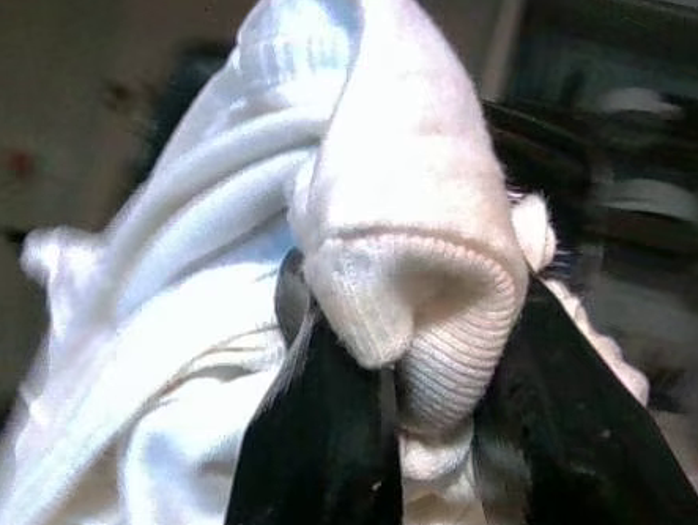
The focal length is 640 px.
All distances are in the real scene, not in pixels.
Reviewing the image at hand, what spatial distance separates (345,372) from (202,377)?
0.05 metres

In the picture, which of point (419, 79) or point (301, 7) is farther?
point (301, 7)

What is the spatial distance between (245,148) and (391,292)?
5.5 cm

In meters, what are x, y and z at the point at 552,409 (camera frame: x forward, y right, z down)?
(0.063, 0.020, 0.014)

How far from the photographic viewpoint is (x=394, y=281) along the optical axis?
0.06 metres

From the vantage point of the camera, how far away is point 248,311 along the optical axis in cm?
10.8

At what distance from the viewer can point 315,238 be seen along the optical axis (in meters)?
0.07

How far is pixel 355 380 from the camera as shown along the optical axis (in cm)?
6.4

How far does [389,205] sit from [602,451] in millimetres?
31

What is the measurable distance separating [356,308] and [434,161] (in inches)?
0.68

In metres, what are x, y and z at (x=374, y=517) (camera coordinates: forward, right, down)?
(0.061, 0.002, 0.024)

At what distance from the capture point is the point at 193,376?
0.347 feet

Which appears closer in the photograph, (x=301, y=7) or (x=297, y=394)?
(x=297, y=394)

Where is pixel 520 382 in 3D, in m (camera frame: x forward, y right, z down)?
(0.064, 0.017, 0.012)

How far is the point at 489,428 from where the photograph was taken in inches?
2.76

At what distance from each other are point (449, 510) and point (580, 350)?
32 mm

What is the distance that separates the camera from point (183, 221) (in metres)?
0.12

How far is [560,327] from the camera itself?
0.07m

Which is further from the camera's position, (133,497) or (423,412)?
(133,497)

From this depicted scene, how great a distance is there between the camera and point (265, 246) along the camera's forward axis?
0.373 ft

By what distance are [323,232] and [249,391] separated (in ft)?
0.14
